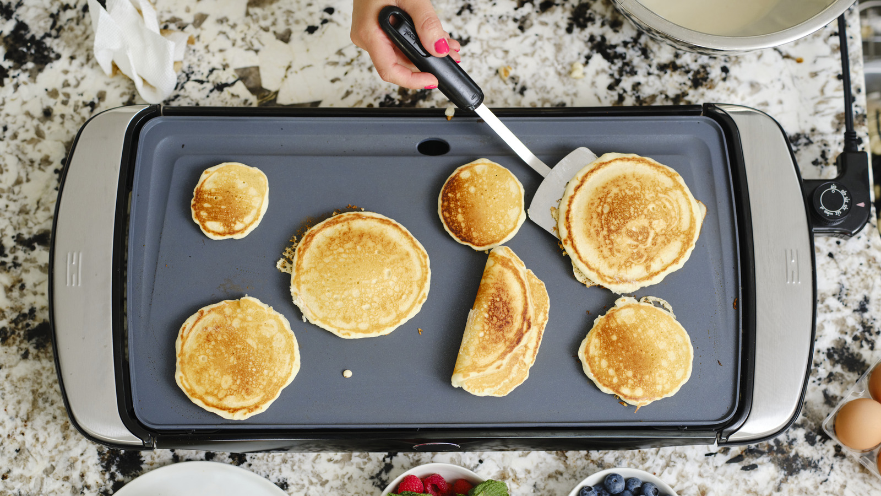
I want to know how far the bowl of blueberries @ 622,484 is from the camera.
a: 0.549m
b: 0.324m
a

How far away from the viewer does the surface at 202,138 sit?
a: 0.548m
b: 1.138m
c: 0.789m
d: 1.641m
a

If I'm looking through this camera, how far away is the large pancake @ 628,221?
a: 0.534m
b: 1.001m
a

